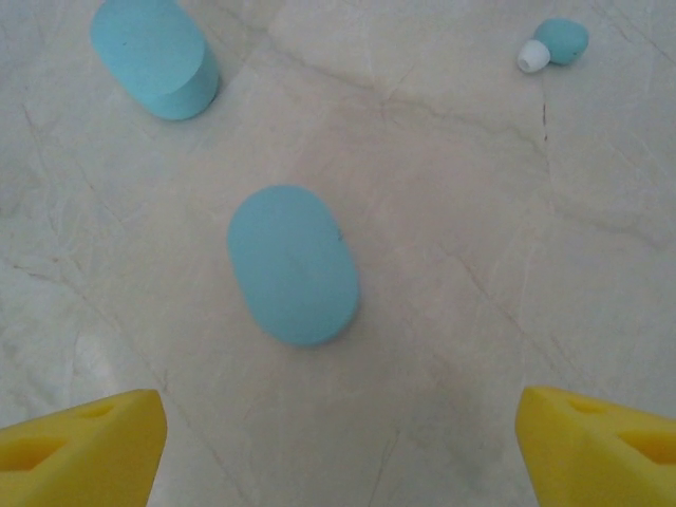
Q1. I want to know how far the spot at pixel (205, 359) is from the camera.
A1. ~16.5 cm

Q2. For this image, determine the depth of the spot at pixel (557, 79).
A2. ~17.8 cm

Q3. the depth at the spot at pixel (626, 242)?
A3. ~16.1 cm

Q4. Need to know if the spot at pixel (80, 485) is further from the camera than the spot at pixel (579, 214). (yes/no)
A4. no

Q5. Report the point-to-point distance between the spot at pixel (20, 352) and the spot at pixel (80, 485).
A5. ~14.1 cm

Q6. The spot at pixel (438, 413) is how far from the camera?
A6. ~15.3 cm

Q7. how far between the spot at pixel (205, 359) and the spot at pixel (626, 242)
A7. ~17.2 cm

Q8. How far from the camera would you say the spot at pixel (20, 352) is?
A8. ~17.3 cm

